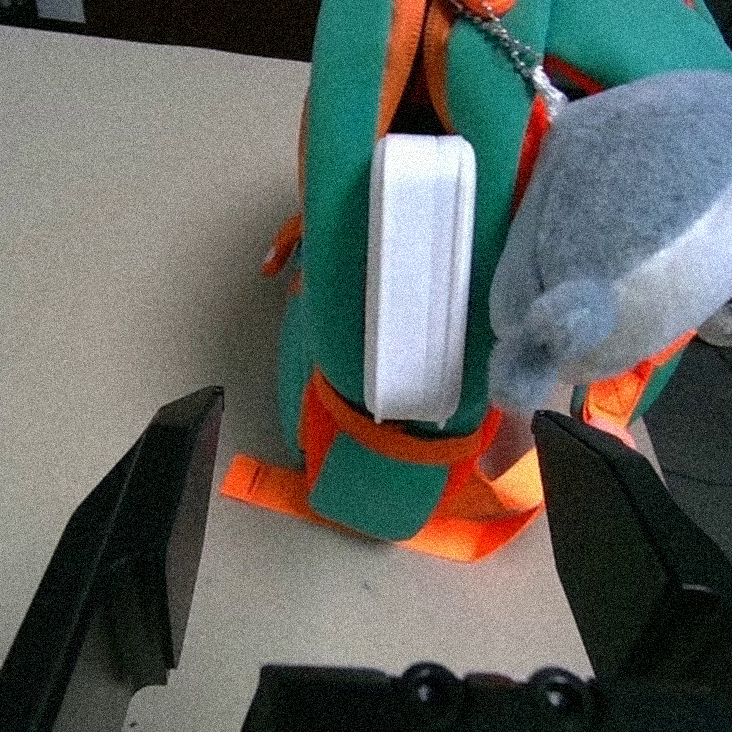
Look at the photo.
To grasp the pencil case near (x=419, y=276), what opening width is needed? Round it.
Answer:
around 0.03 m
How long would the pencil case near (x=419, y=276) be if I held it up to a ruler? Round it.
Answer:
around 0.09 m
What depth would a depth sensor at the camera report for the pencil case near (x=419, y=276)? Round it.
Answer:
around 0.18 m
